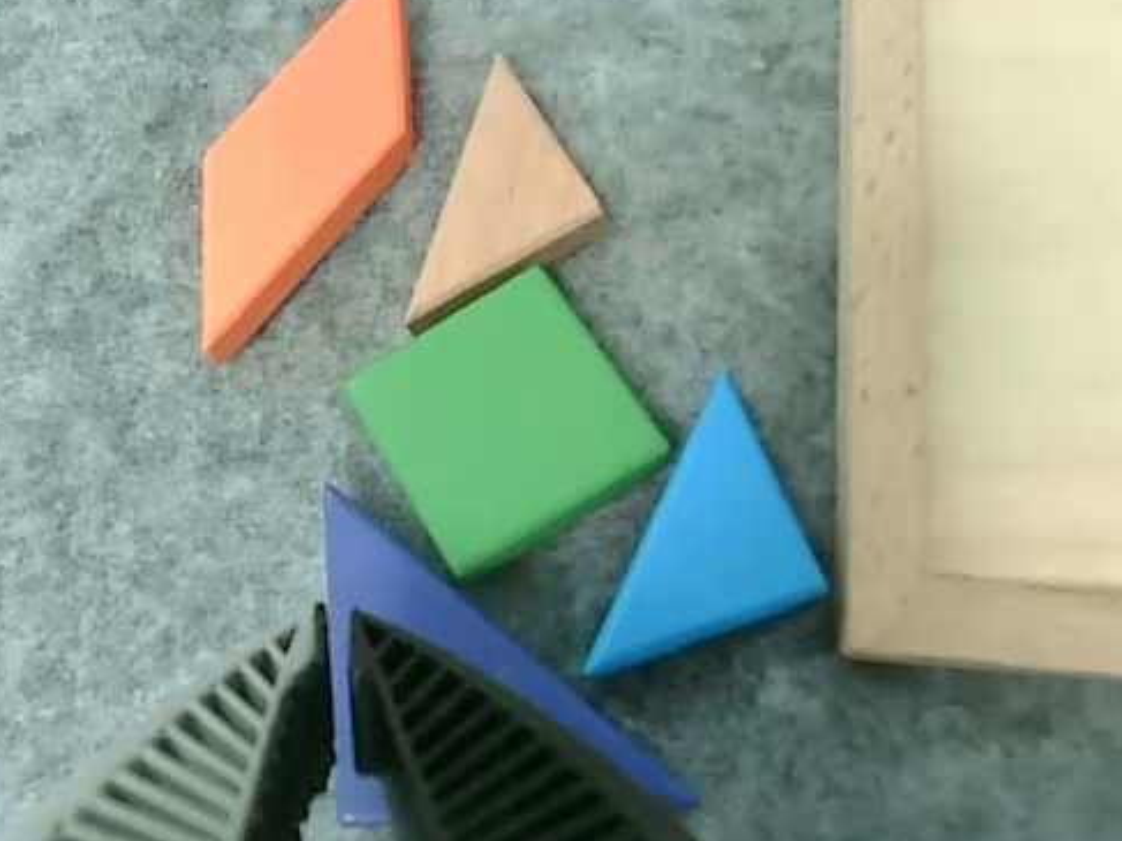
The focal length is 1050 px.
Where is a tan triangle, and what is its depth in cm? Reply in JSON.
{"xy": [503, 197], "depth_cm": 16.2}
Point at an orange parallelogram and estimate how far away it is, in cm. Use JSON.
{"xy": [305, 155], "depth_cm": 17.0}
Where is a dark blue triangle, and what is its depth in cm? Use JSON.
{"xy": [425, 604], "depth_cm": 13.9}
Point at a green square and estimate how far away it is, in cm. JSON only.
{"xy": [503, 425], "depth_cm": 14.8}
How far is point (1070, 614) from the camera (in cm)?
13.3
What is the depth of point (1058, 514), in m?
0.139
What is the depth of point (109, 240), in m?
0.179
